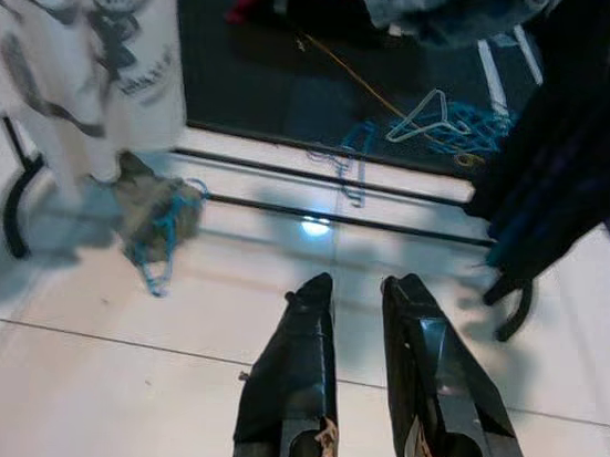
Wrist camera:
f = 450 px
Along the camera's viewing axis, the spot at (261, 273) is 88.8 cm out.
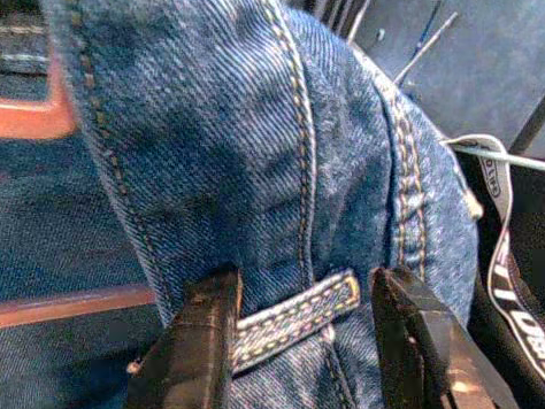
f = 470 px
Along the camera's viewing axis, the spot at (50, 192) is 12.7 cm out.
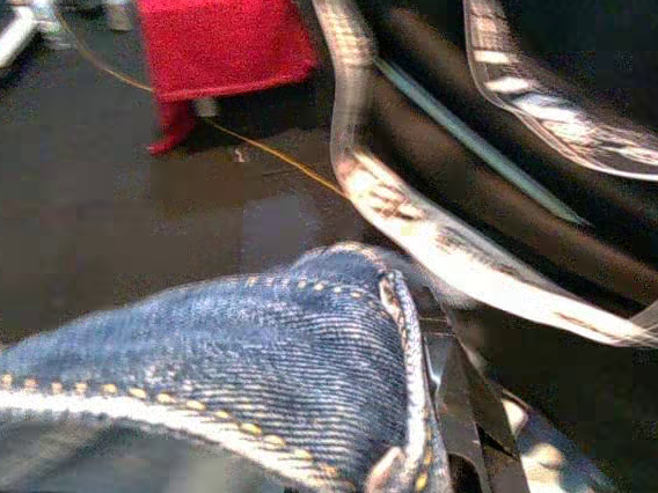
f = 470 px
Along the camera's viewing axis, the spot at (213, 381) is 6.2 cm out.
